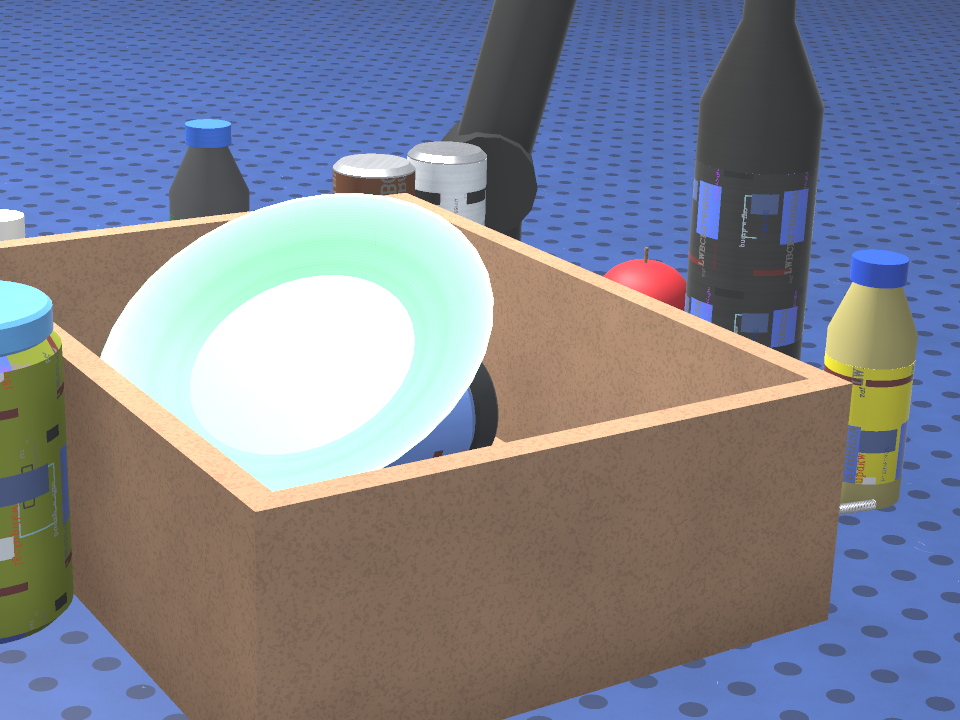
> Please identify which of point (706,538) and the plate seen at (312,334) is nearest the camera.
Point (706,538).
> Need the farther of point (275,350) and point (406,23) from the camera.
Point (406,23).
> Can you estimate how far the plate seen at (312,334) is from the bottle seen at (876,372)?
Roughly 301 millimetres.
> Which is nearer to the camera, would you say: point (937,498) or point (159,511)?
Point (159,511).
